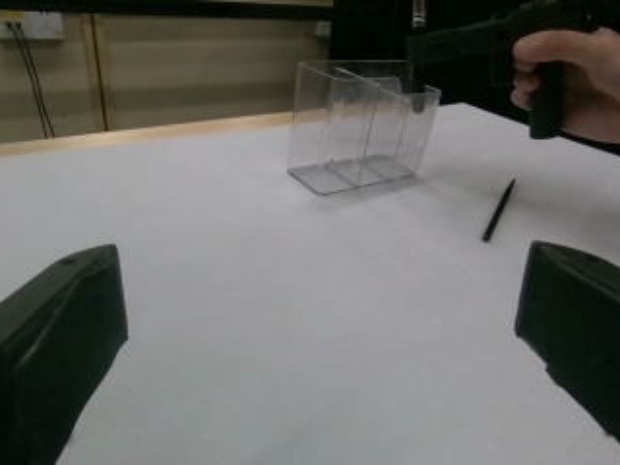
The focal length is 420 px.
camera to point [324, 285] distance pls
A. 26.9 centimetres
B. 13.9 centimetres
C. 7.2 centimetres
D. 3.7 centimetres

A

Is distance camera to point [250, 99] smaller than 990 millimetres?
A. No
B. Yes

A

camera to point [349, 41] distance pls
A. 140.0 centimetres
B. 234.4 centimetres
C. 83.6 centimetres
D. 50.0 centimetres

A

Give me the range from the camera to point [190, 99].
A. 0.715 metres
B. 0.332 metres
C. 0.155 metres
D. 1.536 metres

D

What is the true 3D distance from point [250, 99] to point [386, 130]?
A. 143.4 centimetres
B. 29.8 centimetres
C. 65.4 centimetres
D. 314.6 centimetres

A

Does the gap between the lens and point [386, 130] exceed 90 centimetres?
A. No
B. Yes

A

